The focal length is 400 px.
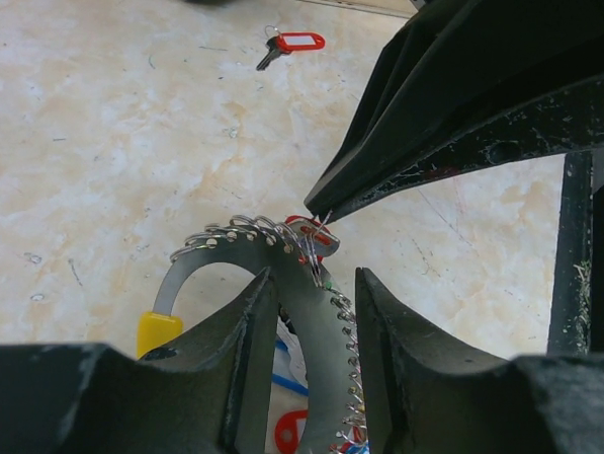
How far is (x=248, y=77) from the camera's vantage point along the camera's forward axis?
0.341 m

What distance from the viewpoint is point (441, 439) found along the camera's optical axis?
0.180 feet

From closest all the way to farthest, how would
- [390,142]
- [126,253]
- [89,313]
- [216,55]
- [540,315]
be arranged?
[390,142], [89,313], [126,253], [540,315], [216,55]

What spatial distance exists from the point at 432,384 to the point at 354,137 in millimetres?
126

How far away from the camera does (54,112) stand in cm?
28.8

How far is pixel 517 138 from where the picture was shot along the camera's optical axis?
0.345ft

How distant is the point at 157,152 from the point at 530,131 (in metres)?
0.247

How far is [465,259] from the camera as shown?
280mm

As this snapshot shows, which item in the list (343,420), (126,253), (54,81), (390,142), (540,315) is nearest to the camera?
(390,142)

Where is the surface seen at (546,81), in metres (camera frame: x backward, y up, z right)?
(-0.089, 0.034, 0.057)

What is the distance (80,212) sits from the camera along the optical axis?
0.826 ft

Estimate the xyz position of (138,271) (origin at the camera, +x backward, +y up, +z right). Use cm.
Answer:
(-23.8, -2.6, -9.8)

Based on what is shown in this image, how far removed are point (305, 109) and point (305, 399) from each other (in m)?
0.226

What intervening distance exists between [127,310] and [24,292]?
5.6 cm

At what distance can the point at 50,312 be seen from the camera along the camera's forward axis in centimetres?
21.8

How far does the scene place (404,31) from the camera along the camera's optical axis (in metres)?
0.145

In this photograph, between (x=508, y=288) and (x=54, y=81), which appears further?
(x=54, y=81)

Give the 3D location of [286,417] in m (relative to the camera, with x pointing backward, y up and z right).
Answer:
(-0.206, -0.099, -0.008)

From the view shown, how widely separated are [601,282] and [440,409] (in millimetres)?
328

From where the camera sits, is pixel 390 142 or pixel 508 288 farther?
pixel 508 288

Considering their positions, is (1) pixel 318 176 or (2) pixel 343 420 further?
(1) pixel 318 176

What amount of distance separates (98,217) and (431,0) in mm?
221

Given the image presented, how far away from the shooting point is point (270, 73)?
0.349m
